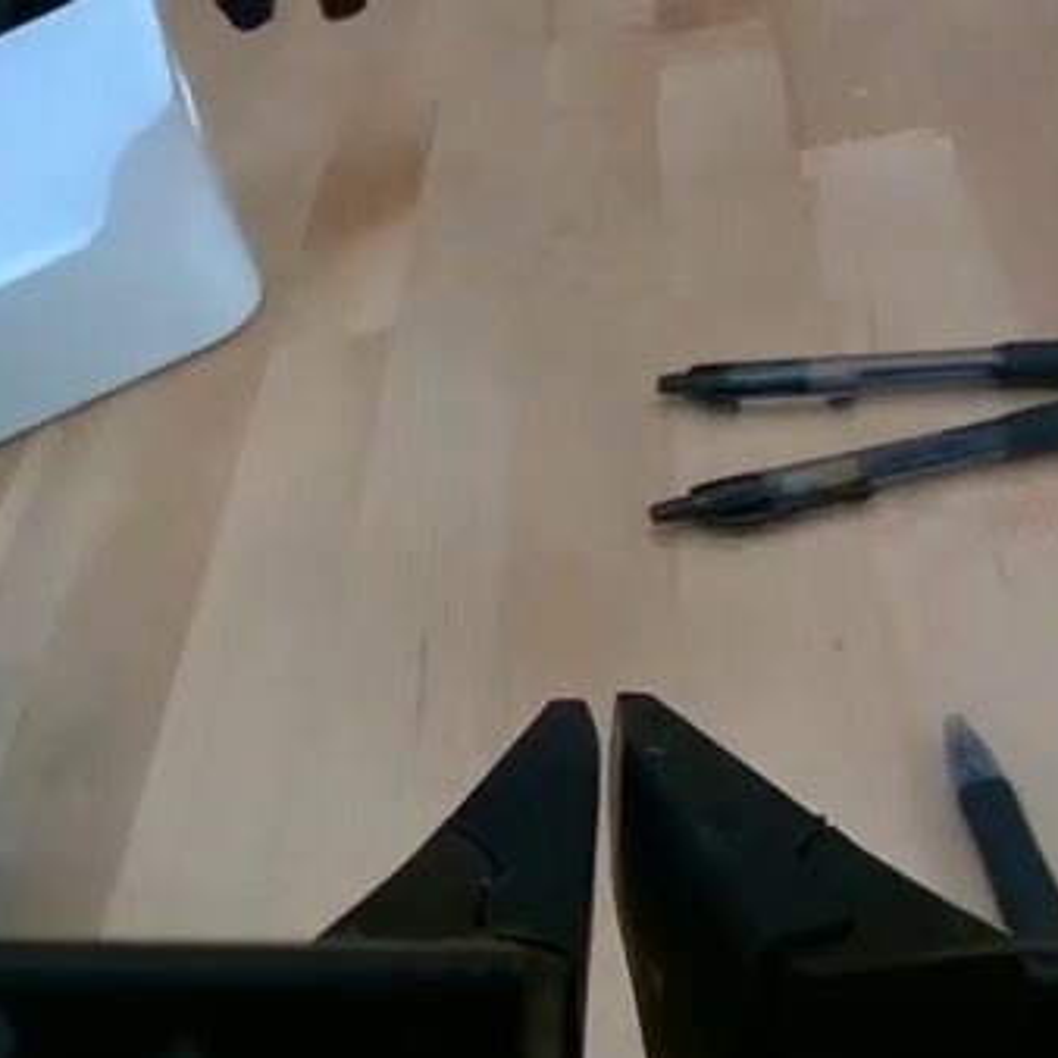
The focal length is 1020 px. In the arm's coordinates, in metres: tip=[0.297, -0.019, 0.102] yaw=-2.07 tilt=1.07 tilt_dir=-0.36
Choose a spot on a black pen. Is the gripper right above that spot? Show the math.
Black pen: at (752, 499)
Where the gripper would land: (698, 1043)
Gap right in the image ≈ 0.031 m
Gap up in the image ≈ 0.125 m
Image right, in the arm's axes = (cos(yaw), sin(yaw)) = (cos(-2.07), sin(-2.07)) = (-0.479, -0.878)
Image up, in the arm's axes = (-sin(yaw), cos(yaw)) = (0.878, -0.479)
Move = gap right × image right + gap up × image up = 0.031 × (-0.479, -0.878) + 0.125 × (0.878, -0.479) = (0.095, -0.087) m
Goal = tip + move = (0.297, -0.019) + (0.095, -0.087) = (0.392, -0.106) m
Distance to move = √(0.095² + (-0.087)²) = 0.129 m
Lined up (within 0.02 m)? 0.129 ≥ 0.02, so no
